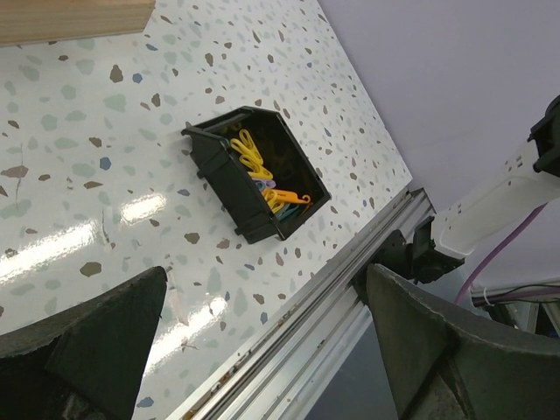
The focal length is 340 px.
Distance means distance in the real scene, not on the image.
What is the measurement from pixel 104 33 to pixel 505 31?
0.68 m

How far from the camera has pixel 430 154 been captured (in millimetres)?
804

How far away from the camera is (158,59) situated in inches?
18.38

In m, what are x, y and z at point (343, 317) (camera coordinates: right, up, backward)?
(0.092, -0.165, -0.540)

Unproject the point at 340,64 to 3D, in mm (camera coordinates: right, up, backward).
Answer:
(128, 344, -786)

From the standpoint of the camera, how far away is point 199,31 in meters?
0.53

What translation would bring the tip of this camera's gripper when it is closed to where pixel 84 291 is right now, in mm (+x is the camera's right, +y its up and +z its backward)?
(-187, -52, -180)

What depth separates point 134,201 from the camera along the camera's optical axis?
0.39 metres

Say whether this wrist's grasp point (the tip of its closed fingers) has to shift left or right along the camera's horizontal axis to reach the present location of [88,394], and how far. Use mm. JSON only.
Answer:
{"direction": "left", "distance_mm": 43}

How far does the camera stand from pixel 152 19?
0.48m

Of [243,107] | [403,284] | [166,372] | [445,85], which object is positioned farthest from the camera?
[445,85]

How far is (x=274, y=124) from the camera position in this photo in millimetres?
473

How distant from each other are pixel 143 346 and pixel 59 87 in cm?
36.7

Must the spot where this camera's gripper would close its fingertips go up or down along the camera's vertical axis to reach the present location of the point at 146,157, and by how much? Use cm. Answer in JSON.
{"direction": "up", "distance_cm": 9.2}

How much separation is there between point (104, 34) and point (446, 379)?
0.51 m

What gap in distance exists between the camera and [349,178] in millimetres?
669

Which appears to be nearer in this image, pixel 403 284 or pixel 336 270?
pixel 403 284

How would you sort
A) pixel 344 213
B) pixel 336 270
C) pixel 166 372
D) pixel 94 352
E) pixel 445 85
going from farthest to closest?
pixel 445 85 → pixel 344 213 → pixel 336 270 → pixel 166 372 → pixel 94 352

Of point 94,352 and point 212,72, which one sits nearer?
point 94,352

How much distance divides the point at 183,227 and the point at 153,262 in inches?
2.19

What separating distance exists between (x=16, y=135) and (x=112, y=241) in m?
0.14

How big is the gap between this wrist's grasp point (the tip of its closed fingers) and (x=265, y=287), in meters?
0.33

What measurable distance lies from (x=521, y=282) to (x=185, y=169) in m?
0.80

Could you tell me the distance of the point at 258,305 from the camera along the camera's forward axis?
1.471 ft

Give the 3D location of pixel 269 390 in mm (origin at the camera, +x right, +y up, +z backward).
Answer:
(-19, -220, -419)

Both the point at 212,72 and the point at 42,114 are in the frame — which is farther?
the point at 212,72

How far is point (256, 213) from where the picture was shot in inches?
16.28
